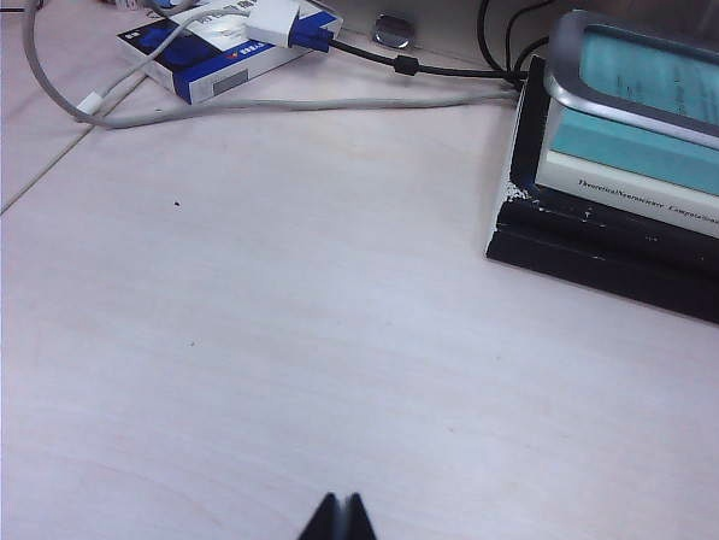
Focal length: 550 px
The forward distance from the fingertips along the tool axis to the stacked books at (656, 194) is 29.2 centimetres.
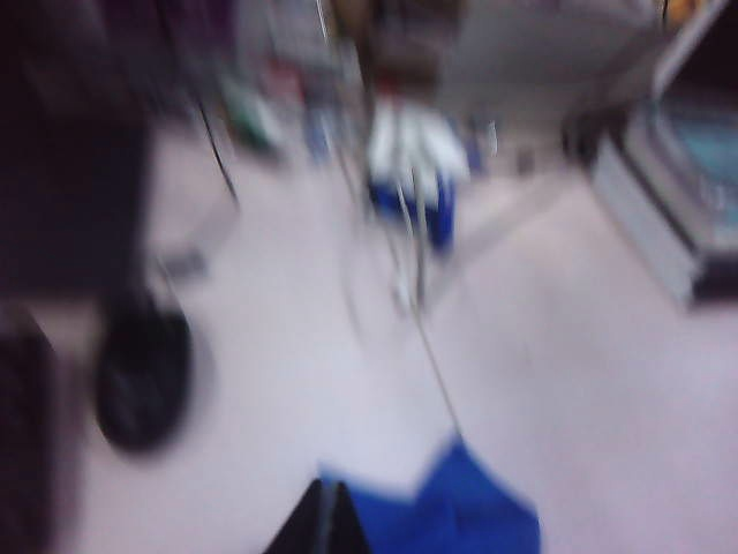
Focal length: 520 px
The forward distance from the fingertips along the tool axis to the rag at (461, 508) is 17.9 centimetres.
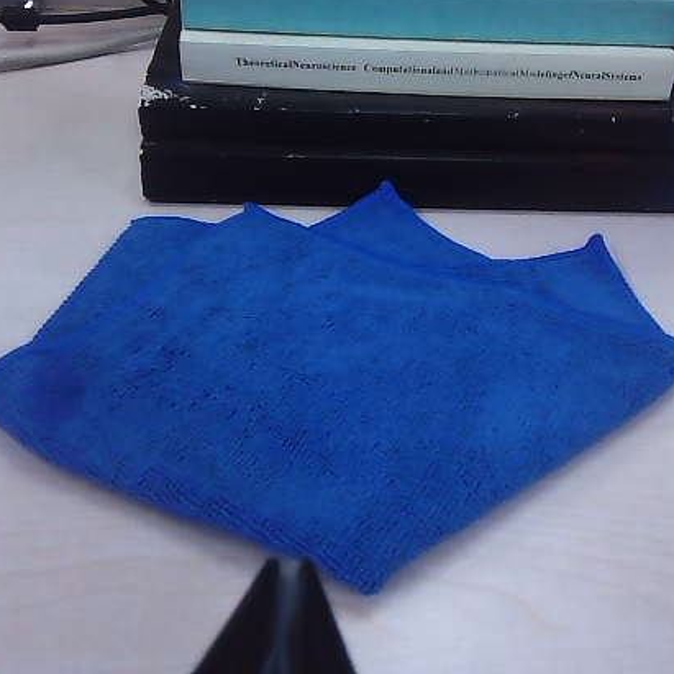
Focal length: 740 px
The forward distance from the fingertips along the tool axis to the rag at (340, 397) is 14.6 centimetres.
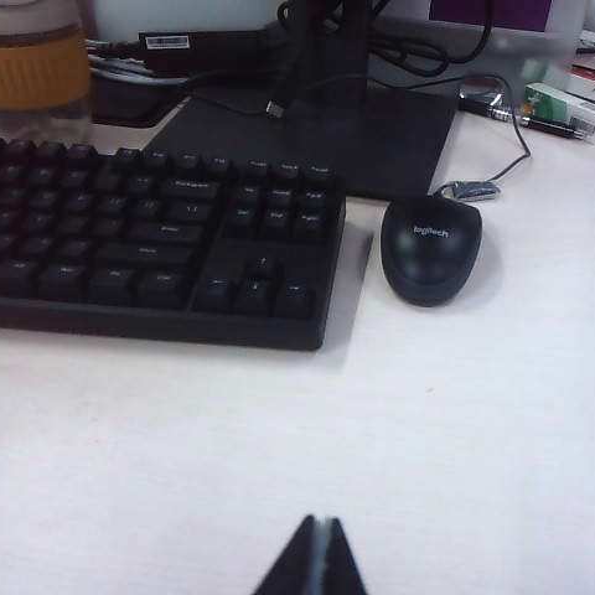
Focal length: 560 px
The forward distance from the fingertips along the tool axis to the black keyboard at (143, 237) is 20.3 centimetres.
